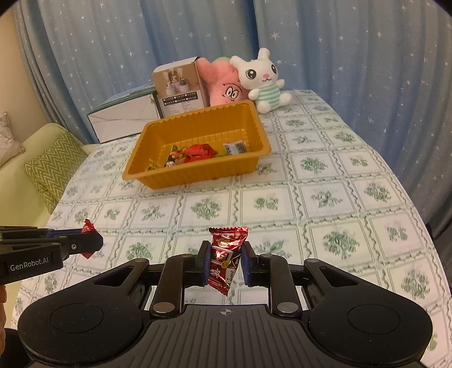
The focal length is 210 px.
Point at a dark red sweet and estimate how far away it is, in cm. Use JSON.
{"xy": [225, 256], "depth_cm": 13.3}
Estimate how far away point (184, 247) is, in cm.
30.4
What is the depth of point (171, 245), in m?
0.31
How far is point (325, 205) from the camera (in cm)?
30.9
